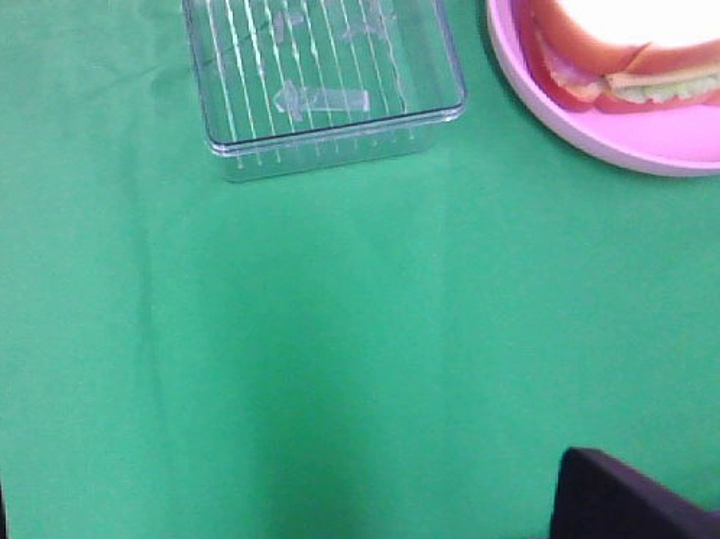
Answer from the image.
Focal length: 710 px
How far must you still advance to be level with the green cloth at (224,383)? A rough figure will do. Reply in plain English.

The forward offset of the green cloth from the gripper's fingertips along the tool axis is 23 centimetres.

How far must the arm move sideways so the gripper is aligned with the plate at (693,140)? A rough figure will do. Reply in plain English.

The left/right gap between the gripper fingers and the plate measures 24 centimetres right.

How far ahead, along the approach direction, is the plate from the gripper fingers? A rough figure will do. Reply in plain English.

The forward offset of the plate from the gripper's fingertips along the tool axis is 31 centimetres.

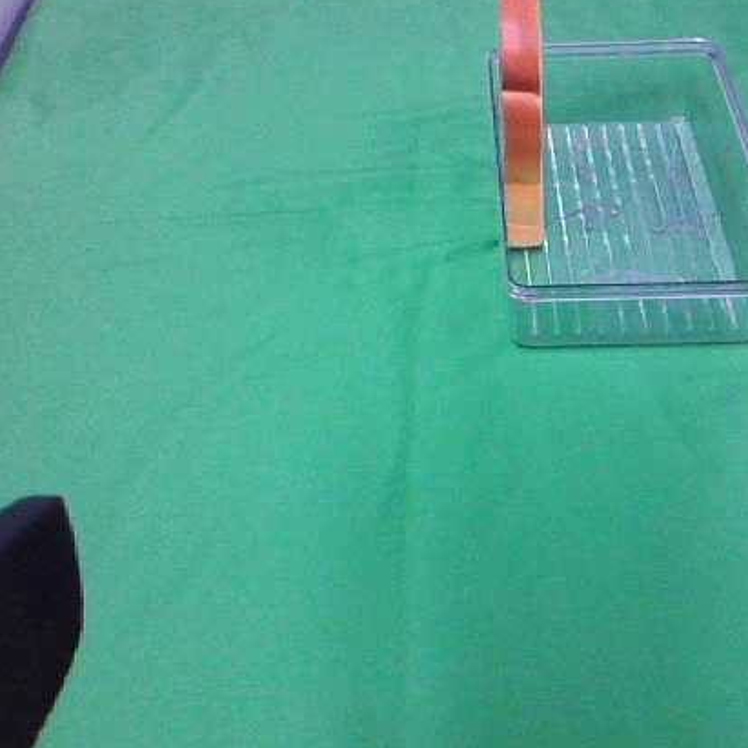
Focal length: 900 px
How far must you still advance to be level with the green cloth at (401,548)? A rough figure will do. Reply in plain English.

The forward offset of the green cloth from the gripper's fingertips along the tool axis is 22 centimetres.

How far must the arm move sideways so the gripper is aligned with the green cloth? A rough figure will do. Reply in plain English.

The left/right gap between the gripper fingers and the green cloth measures 1 centimetre left.

